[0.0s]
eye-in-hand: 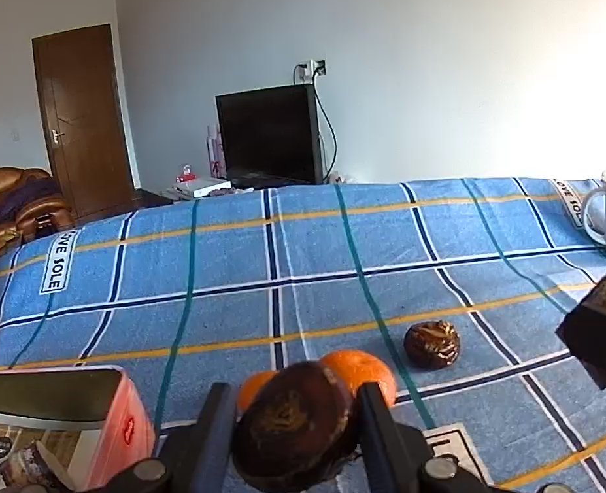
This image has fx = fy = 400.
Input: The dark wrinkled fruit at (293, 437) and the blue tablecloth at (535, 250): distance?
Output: I get 390 mm.
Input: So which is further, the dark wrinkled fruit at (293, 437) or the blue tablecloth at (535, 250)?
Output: Farther: the blue tablecloth
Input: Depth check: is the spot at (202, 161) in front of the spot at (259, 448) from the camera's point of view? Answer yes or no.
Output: no
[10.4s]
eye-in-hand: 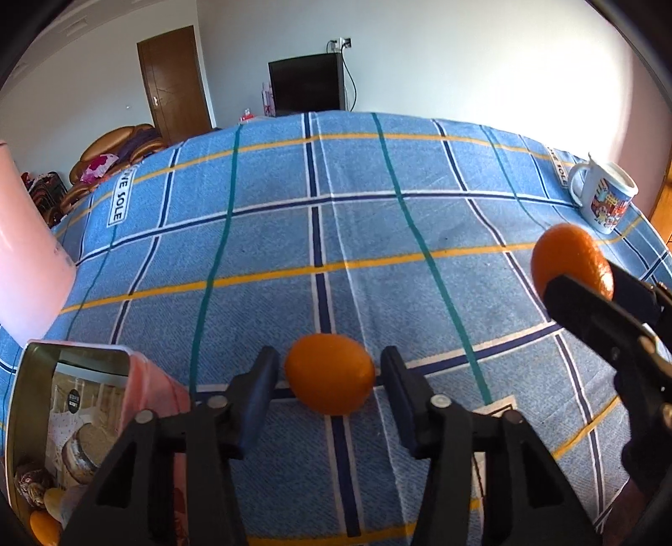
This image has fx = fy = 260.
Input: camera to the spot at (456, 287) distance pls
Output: It's roughly 155 mm from the lens.
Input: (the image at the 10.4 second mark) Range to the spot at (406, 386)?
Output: It's about 85 mm away.
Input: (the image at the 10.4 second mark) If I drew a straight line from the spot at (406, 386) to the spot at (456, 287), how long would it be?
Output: Best guess: 97 mm.
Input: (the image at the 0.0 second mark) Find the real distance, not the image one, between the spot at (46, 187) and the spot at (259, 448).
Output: It comes to 3670 mm.
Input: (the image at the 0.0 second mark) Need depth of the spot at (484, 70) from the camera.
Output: Around 1139 mm.
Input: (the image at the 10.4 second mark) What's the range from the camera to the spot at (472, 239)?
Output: 185 mm.
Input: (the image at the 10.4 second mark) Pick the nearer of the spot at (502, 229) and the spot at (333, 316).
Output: The spot at (333, 316) is in front.
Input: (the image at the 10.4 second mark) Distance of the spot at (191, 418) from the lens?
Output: 63 mm or so.
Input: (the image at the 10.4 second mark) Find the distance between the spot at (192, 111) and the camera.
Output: I'd say 2867 mm.
